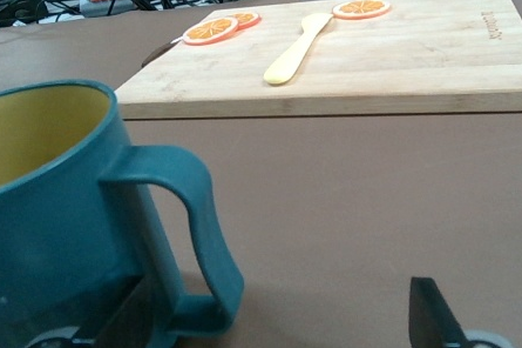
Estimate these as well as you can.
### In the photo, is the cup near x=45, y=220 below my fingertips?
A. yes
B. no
B. no

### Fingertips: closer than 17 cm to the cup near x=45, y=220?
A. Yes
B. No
A. Yes

